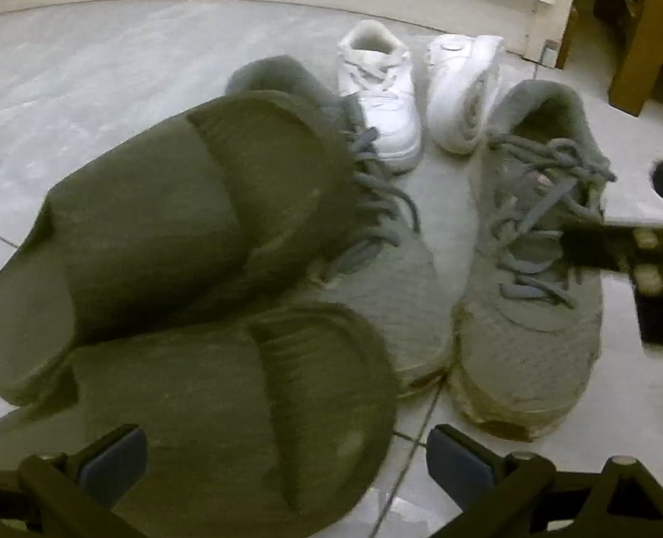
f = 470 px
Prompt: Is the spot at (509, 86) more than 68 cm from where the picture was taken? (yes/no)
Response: No.

